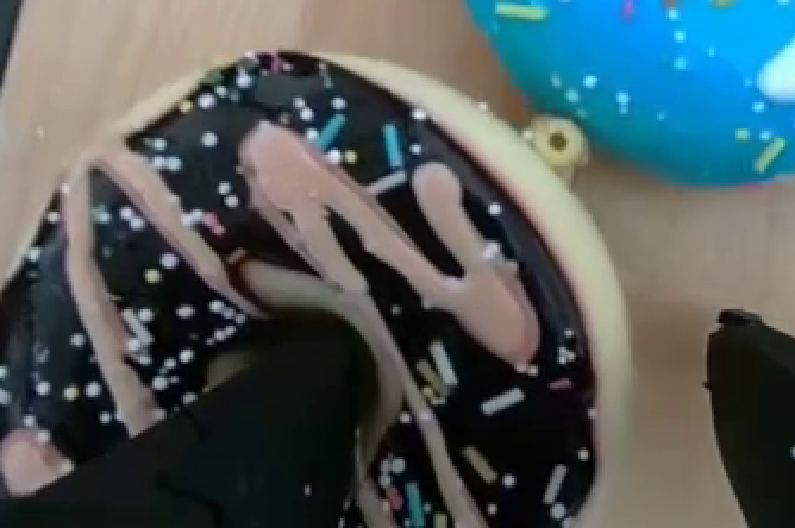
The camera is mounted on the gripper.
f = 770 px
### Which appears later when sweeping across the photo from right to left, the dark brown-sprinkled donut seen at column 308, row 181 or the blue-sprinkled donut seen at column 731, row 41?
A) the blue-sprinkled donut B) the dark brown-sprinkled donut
B)

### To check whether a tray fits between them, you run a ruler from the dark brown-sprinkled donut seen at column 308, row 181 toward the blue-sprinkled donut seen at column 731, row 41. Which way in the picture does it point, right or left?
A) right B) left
A)

